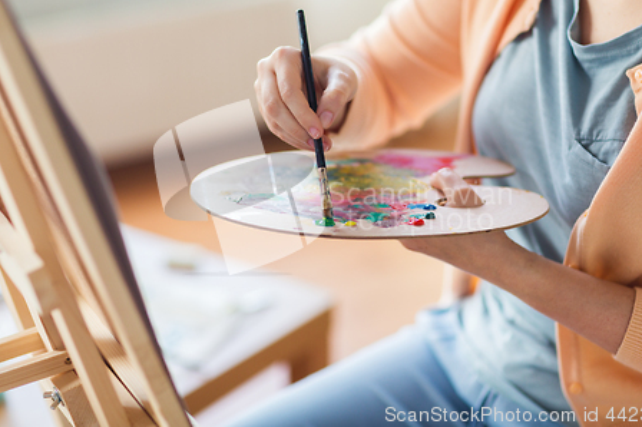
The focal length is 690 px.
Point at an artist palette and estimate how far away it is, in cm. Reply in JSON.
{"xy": [360, 195], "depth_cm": 72.9}
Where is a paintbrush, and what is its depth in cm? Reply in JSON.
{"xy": [314, 108], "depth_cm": 68.8}
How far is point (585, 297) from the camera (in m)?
0.730
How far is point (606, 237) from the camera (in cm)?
73.0
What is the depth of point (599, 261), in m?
0.756
